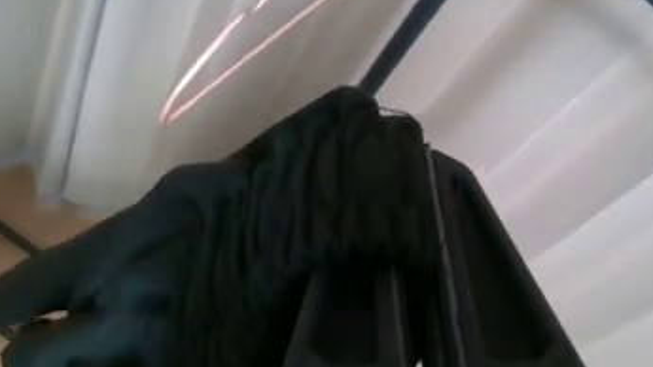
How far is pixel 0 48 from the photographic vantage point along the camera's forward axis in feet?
3.948

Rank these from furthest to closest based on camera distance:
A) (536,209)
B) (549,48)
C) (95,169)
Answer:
(95,169) → (536,209) → (549,48)

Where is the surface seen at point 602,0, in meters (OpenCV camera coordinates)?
(0.310, -0.204, 0.677)

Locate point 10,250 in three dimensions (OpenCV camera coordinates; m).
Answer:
(-0.661, 0.142, 1.324)

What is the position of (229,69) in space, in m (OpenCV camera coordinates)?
(-0.153, -0.183, 1.005)

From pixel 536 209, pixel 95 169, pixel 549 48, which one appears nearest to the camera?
pixel 549 48

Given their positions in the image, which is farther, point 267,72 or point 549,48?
point 267,72

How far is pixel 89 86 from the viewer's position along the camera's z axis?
3.747 ft

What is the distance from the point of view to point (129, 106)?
3.905 ft

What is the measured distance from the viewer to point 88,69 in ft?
3.668

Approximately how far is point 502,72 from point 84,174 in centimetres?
95.4

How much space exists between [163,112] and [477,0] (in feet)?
2.218

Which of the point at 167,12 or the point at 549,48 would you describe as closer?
the point at 549,48

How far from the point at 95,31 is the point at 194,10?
0.179m

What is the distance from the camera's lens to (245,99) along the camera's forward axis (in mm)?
1071

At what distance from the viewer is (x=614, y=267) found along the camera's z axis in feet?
2.981

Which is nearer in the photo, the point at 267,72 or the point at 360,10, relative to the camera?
the point at 360,10

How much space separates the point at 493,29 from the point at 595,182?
10.03 inches

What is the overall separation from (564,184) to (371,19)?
1.170ft

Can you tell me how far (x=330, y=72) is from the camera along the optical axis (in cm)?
92.7

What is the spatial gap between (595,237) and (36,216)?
45.39 inches

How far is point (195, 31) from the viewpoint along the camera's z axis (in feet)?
3.378

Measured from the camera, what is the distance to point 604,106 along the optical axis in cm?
75.8
